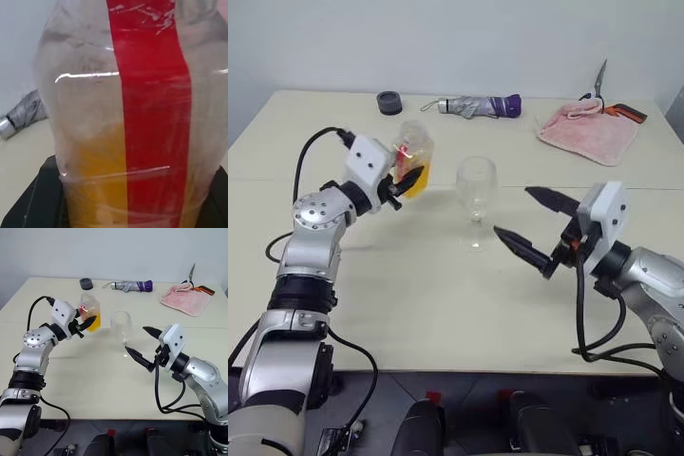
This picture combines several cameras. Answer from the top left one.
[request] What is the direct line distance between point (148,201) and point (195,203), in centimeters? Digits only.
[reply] 1.2
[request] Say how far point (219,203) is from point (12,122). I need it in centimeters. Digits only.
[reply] 43.7
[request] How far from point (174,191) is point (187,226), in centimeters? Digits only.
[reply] 1.2
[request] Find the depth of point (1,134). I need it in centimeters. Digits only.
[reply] 45.3
